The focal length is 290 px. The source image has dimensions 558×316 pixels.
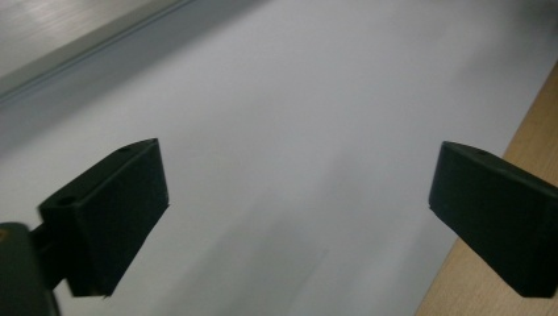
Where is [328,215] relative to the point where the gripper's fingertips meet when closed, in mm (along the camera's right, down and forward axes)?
(15, 27, 34)

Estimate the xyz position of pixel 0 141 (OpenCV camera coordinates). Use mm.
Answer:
(-159, -10, 163)

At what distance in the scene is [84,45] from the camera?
19.1cm

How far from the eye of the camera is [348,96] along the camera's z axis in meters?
0.187

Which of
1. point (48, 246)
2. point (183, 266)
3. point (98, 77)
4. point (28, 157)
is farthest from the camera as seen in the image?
point (98, 77)

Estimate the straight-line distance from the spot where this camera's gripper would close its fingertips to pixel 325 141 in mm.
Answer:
61

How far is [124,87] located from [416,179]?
0.189 m

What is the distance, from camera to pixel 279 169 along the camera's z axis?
15.9 centimetres

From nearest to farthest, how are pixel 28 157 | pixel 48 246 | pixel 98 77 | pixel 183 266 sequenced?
pixel 48 246, pixel 183 266, pixel 28 157, pixel 98 77

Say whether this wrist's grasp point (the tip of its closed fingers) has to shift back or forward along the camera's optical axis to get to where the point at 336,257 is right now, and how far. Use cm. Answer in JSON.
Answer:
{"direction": "forward", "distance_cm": 2.3}

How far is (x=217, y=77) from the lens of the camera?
193mm

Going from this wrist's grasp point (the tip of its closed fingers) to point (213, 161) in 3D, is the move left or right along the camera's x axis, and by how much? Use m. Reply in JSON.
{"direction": "left", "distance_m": 0.046}

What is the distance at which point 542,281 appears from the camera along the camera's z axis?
63 mm

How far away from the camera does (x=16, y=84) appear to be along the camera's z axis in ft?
0.571

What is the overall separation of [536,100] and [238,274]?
222mm

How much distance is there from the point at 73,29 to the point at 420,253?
0.825 ft

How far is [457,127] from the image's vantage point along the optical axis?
0.581 feet

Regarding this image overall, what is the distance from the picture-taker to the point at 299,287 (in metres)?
0.127

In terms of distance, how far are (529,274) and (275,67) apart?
0.564 feet

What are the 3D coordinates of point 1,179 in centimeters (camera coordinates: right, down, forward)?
(-14.7, 1.1, 15.1)

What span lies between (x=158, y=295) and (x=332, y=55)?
0.181m

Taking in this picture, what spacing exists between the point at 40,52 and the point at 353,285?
0.748 feet

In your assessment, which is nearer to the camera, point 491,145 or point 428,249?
point 428,249

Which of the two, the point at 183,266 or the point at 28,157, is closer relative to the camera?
the point at 183,266

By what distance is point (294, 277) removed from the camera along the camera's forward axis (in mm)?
130

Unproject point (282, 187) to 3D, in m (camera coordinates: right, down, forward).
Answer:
(0.002, 0.016, 0.153)

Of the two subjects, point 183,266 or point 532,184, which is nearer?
point 532,184
